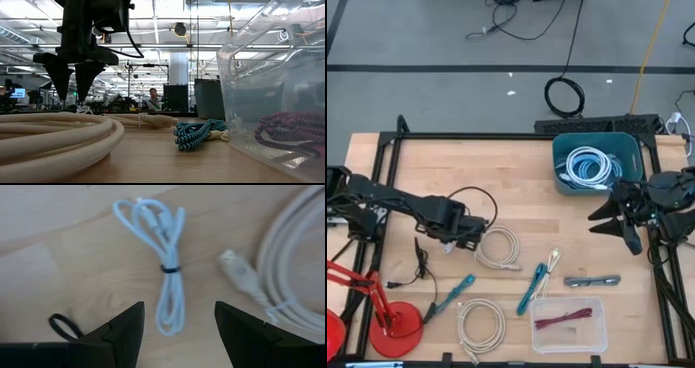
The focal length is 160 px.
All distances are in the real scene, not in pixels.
1. Tell me how far it is between pixel column 127, row 336 and pixel column 10, row 282. A rough figure will do.
187 mm
2. What's the depth to pixel column 242, row 280? A rough figure will do.
143 mm
3. Give me the direct distance from pixel column 29, row 340 to pixel column 160, row 235. A rough figure will do.
207 mm
4. please estimate depth for pixel column 121, row 335
A rough figure will do.
66 mm
5. Between pixel column 121, row 335 and pixel column 242, row 280, what's the distance? A rough figure will do.
117 mm
6. How far is pixel column 160, row 235 from me, looking through this camera? A rough figure will do.
136 mm
7. Pixel column 127, row 336: more than 200 mm from the lens or not?
no
8. How far away does pixel column 29, row 340 sit from the point where this was shot? A rough figure will do.
200 mm
